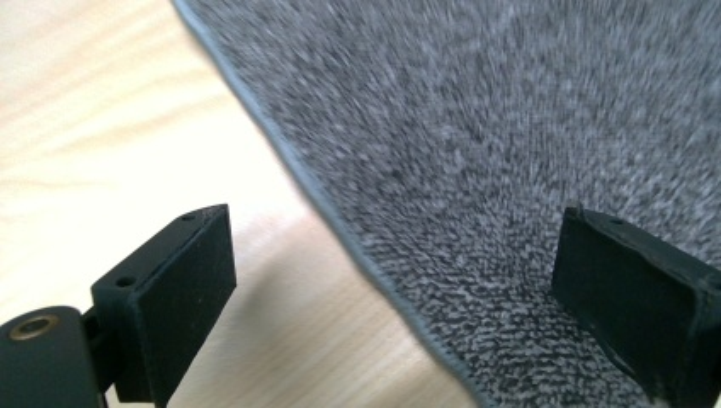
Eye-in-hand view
Prompt: Give me the depth of the cloth at (512, 153). Use cm. Just the number.
Response: 12.2

Prompt: In this image, which is closer: the point at (317, 160) or the point at (368, 22)?
Response: point at (317, 160)

Prompt: Depth reading at the point at (429, 181) in cm? Just the number.
Response: 12.0

Prompt: How far away from the viewer does the point at (262, 233) sit in cm? Just the number.
Response: 11.5

Prompt: What's the range from the camera to the point at (512, 56) in cm? Just the number.
Response: 13.6

